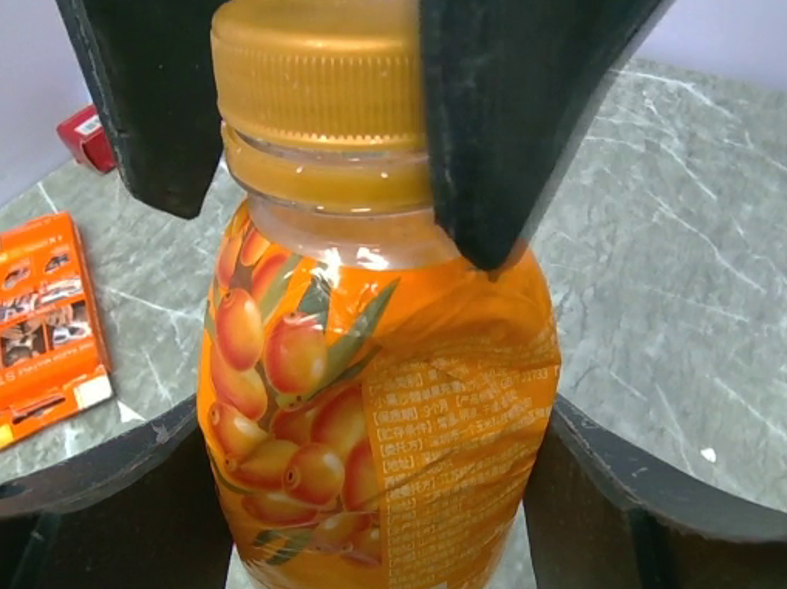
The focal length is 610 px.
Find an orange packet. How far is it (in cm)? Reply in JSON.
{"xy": [28, 357], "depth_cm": 42.3}
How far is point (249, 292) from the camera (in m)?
0.083
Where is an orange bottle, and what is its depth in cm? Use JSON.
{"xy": [378, 382], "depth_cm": 8.7}
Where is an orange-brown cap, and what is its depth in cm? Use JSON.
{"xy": [316, 64], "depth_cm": 6.5}
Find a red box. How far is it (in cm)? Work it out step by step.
Location: (82, 133)
Edge pixels: (74, 115), (95, 168)
Size in the image = √((95 − 74)² + (168 − 115)²) = 57 px
True size ≈ 5.6 cm
Depth = focal length × true size / size in the image = 610 × 5.6 / 57 = 59.9 cm
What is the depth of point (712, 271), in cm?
46.3
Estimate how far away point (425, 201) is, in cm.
7.5
